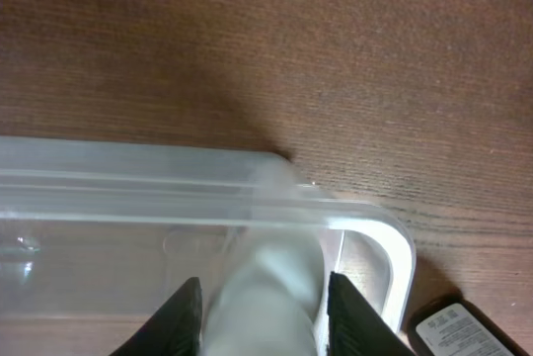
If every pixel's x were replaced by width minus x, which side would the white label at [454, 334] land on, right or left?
Left.
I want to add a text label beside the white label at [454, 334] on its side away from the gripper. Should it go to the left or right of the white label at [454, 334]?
Right.
